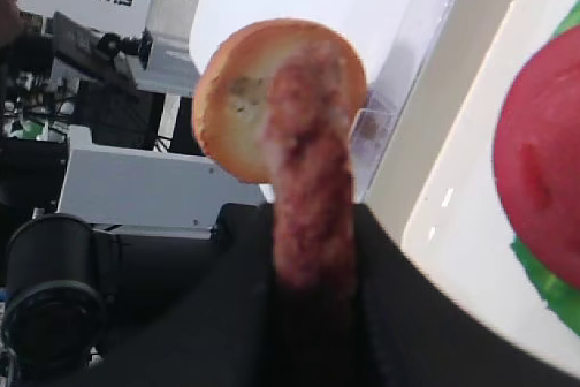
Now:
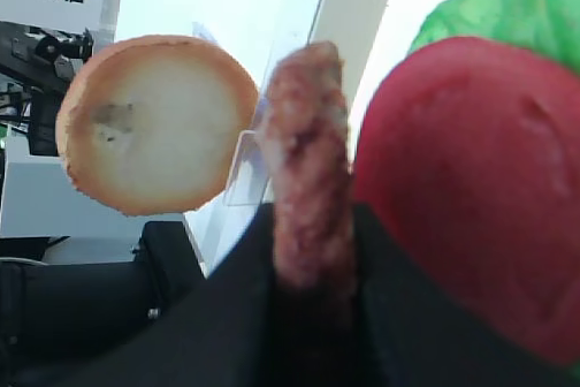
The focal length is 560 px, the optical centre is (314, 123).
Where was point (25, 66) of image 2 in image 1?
[88, 59]
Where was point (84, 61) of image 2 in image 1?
[142, 58]
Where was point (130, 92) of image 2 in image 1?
[262, 68]
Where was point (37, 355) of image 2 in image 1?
[130, 314]
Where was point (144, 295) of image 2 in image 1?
hidden
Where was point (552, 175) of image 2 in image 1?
out of view
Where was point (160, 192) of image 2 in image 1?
hidden
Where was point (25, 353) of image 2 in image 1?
[120, 311]
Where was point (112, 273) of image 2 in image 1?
[196, 246]
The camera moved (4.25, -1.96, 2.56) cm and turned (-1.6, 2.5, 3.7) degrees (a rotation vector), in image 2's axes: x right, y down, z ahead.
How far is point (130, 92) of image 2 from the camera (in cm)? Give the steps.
Same point in image 1: (262, 68)
Lens distortion: small
Without the rotation = (262, 68) rotated by (1.6, -2.5, -3.7) degrees = (233, 56)
Parallax in x = 233 - 130 = 103 px
Pixels from centre = 233 - 314 = -81 px
Depth = (focal length * move right - pixels from centre * move ahead) / parallax = (560 * 4.25 - (-81) * 2.56) / 103 = (2380 - (-207.36)) / 103 = 2587.36 / 103 = 25.1 cm
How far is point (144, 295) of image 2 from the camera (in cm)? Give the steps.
Same point in image 1: hidden, so can't triangulate
Estimated depth ~ 41.2 cm
